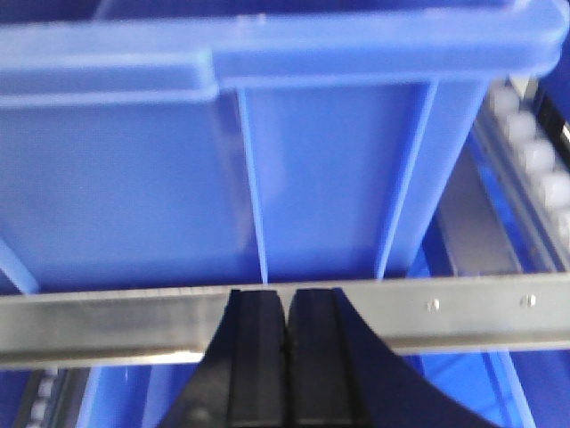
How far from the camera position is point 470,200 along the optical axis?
29.0cm

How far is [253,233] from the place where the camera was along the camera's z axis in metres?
0.224

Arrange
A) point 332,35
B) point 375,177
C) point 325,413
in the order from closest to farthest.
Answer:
point 325,413, point 332,35, point 375,177

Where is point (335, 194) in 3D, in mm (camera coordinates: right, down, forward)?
(24, -2, 206)

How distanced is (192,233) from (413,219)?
0.111m

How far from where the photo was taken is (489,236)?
0.272 m

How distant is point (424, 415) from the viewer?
2.62 inches

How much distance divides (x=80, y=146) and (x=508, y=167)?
1.078 feet

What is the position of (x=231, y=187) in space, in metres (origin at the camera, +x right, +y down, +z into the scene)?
(-0.024, -0.005, 0.198)

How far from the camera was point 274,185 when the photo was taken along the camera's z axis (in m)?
0.198

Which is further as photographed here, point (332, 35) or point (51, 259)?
point (51, 259)

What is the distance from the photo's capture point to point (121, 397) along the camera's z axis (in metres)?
0.692

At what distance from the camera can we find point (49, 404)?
2.410ft

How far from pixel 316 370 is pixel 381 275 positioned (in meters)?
0.179

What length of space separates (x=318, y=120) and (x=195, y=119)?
4.7 cm

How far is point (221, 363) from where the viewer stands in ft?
0.278

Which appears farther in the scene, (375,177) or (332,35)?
(375,177)

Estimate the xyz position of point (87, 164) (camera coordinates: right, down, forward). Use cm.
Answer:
(-8.1, -1.4, 18.3)

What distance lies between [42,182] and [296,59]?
0.405 ft

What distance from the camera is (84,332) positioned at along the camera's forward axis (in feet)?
0.911

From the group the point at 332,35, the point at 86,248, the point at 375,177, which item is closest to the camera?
the point at 332,35

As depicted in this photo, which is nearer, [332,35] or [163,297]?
[332,35]
